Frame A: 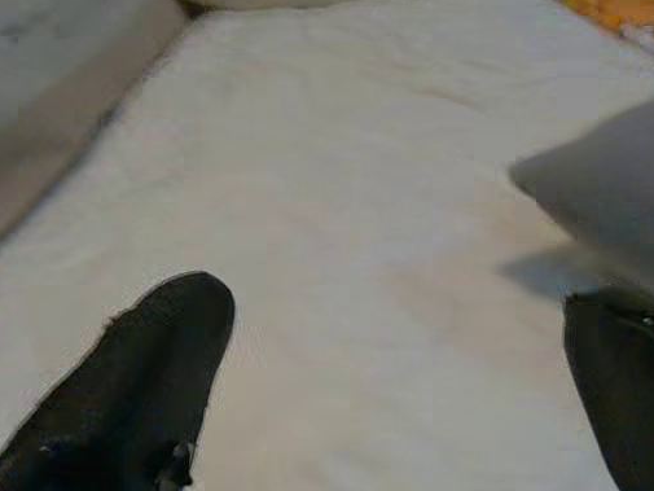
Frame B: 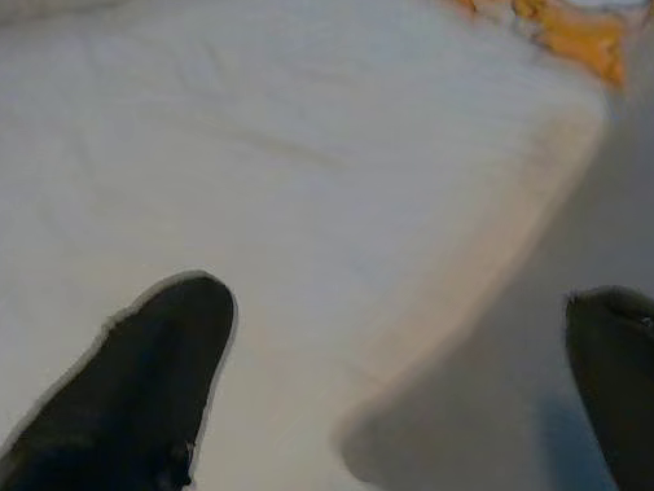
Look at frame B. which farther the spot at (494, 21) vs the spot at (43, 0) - The spot at (43, 0)
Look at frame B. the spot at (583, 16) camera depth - 54 centimetres
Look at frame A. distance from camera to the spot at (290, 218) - 47 centimetres
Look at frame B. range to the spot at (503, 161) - 41 centimetres
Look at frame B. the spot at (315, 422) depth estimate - 28 centimetres
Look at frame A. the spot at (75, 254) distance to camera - 45 centimetres
